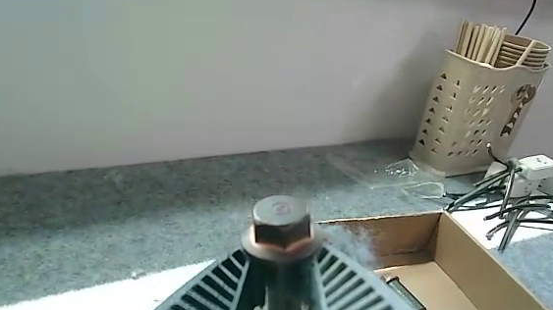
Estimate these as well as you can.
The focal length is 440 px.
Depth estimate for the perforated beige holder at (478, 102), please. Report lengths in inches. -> 22.6 in
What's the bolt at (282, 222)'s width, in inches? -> 0.6 in
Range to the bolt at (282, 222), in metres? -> 0.112 m
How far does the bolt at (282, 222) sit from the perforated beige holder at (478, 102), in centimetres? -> 53.1 cm
